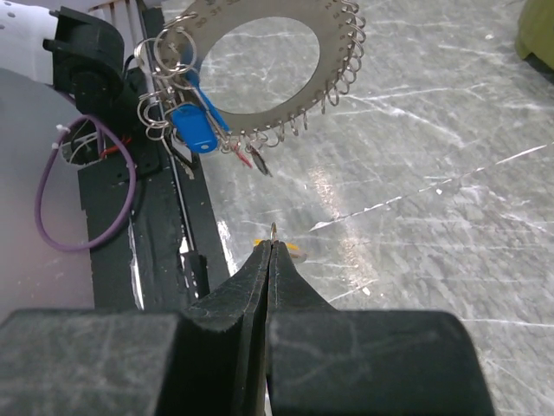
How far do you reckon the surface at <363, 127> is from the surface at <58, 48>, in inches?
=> I'd say 13.6 in.
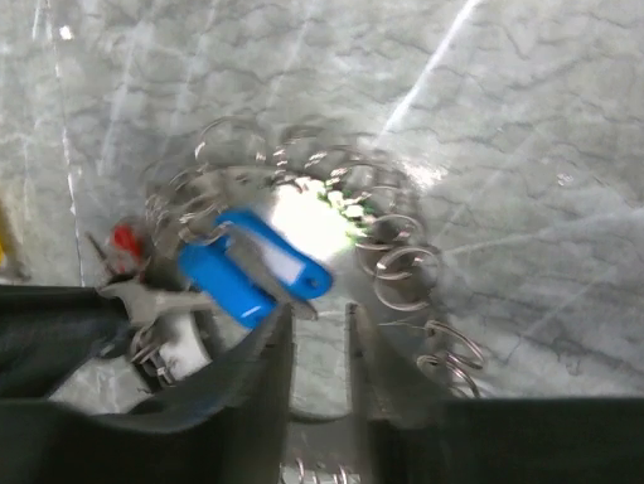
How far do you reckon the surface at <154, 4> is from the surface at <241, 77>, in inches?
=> I'd say 1.7 in.
